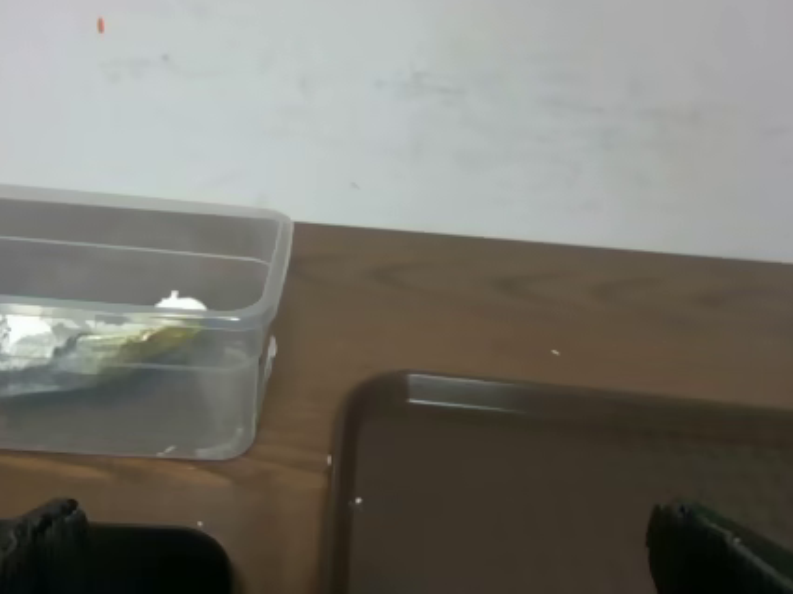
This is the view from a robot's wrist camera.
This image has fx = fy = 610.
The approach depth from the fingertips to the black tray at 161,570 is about 103 millimeters.
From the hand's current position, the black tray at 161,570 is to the left.
